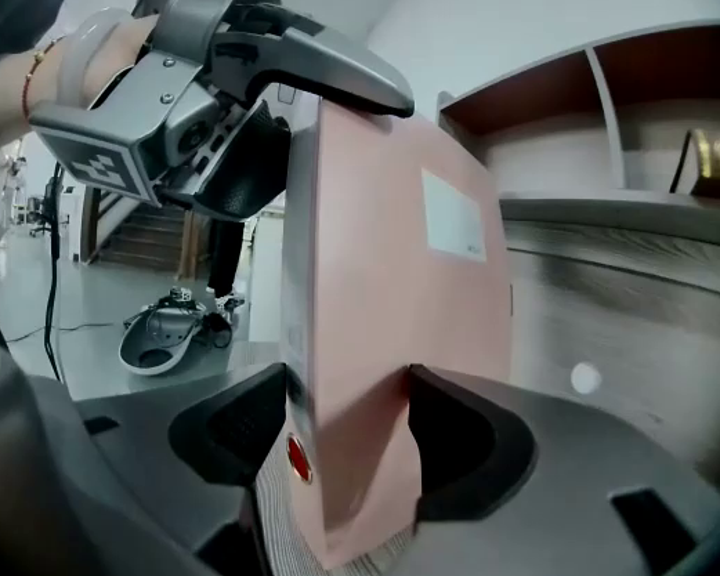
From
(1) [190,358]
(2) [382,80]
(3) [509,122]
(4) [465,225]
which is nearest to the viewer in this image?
(2) [382,80]

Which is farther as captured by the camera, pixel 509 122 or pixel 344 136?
pixel 509 122

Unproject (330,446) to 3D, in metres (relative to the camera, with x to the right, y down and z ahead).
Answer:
(-0.011, 0.065, 0.075)

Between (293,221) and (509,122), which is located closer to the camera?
(293,221)

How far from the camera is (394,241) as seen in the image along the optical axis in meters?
0.095

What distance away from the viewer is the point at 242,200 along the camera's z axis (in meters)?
0.111

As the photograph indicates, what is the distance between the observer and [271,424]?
79 mm

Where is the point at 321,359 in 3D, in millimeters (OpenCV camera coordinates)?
(-14, 26, 74)

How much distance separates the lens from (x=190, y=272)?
1769 mm

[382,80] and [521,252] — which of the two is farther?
[521,252]

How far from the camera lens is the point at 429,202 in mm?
107

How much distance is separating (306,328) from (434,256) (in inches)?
2.94

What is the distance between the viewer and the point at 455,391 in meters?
0.067

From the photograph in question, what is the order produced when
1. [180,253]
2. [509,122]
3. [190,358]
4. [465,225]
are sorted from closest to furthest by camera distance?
[465,225], [509,122], [190,358], [180,253]

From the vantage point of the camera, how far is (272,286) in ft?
3.054

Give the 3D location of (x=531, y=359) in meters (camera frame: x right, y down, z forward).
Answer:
(0.292, 0.128, 0.300)

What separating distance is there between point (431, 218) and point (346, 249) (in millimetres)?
57

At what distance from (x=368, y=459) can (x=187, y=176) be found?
0.170 metres

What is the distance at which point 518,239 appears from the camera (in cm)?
32.0

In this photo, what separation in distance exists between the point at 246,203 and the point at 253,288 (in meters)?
0.929

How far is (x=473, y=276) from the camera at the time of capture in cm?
12.6

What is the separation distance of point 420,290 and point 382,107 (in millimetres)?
96

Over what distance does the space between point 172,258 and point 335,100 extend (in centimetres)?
258.7
